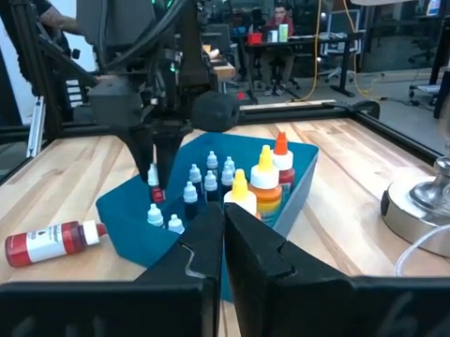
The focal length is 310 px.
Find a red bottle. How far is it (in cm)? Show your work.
Pixel: (61, 240)
Endpoints: (52, 226), (59, 256)
Size in the image = √((59 - 52)² + (256 - 226)²) = 31 px
Actual size ≈ 3.3 cm
Depth = focal length · actual size / size in the image = 310 · 3.3 / 31 = 33.0 cm
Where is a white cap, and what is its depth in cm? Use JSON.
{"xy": [155, 214], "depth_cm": 34.1}
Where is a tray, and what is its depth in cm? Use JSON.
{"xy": [142, 241], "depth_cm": 30.0}
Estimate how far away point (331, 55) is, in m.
3.646
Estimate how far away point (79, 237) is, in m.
0.335
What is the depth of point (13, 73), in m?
3.049
